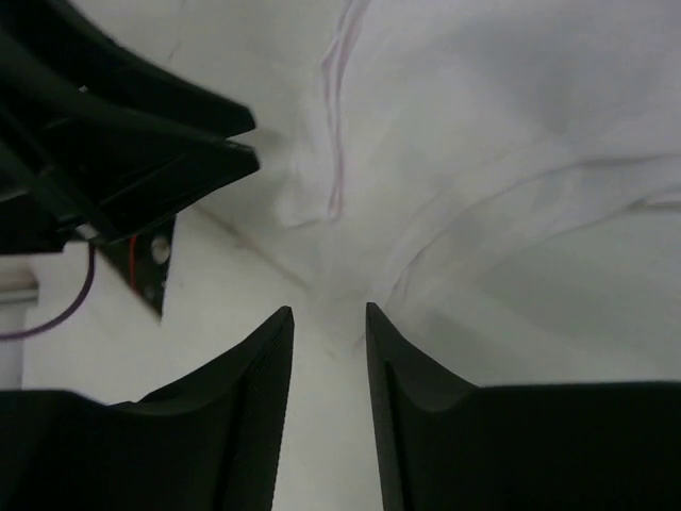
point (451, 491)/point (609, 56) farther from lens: Point (609, 56)
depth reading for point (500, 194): 20.1 centimeters
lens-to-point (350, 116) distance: 25.2 centimeters
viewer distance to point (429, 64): 21.8 centimeters
